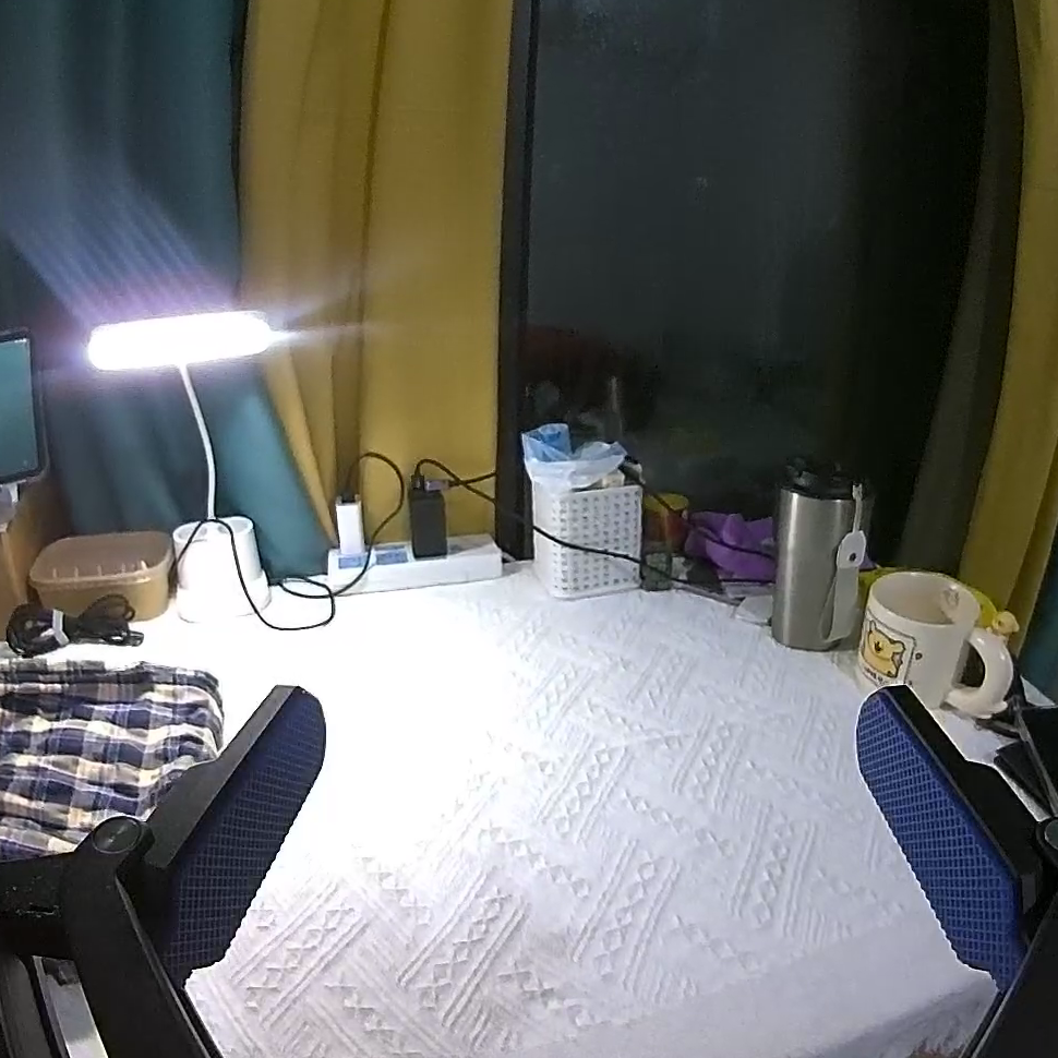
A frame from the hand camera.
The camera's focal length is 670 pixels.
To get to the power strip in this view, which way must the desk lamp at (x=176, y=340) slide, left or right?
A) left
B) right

B

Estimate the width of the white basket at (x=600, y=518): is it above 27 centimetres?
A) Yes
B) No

B

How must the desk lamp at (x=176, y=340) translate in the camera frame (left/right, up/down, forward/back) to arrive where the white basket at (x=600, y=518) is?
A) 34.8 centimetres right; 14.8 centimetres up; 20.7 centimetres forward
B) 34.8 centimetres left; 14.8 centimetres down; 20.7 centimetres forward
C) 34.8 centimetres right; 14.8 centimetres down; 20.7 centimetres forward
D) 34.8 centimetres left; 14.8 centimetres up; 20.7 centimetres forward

C

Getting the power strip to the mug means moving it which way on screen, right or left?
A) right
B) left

A

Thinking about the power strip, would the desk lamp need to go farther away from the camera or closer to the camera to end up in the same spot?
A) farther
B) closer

A

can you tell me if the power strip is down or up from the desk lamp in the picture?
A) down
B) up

A

